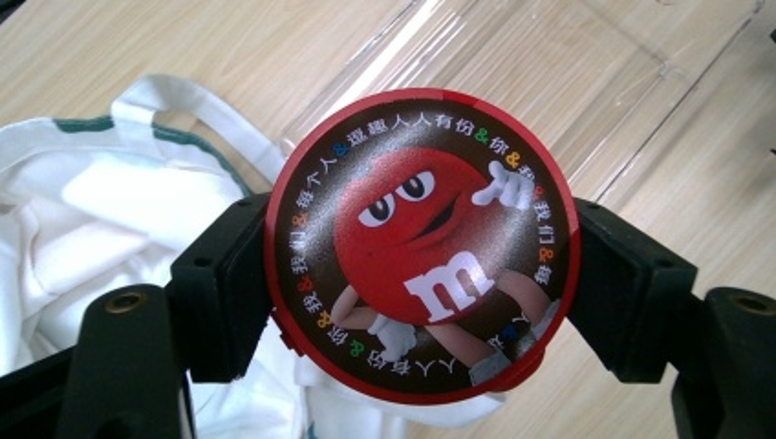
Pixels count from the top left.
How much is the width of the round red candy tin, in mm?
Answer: ~67 millimeters
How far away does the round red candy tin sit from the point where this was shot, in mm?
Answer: ~84 millimeters
